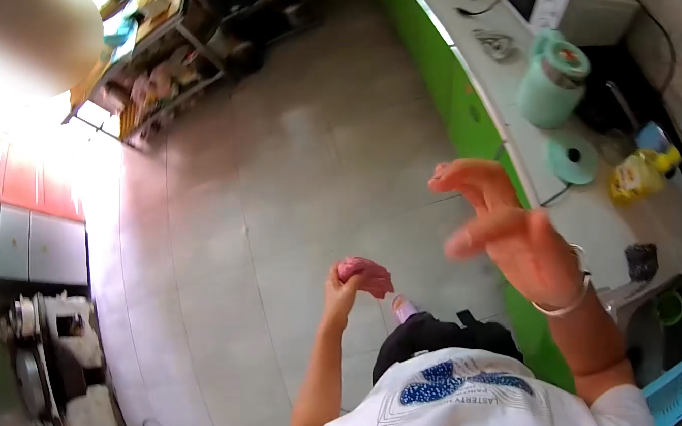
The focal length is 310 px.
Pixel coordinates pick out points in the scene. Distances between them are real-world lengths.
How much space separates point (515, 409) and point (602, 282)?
22.11 inches

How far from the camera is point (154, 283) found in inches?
72.08

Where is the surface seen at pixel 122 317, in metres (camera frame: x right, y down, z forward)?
(-1.705, 0.721, 1.882)

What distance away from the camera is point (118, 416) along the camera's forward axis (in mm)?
1686

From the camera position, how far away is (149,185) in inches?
82.78

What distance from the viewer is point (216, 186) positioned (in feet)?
6.206

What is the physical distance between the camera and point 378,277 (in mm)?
572

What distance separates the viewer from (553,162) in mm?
627

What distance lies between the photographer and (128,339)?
1819mm

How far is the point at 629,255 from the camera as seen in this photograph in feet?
1.703

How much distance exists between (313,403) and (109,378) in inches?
101.92

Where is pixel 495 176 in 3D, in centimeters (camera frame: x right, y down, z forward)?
(10.0, -2.6, 18.7)

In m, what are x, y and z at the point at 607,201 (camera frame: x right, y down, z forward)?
(0.659, -0.056, 0.574)

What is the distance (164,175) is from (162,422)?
1801 mm

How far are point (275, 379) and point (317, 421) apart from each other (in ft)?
4.232

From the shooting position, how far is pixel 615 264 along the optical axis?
0.533 m
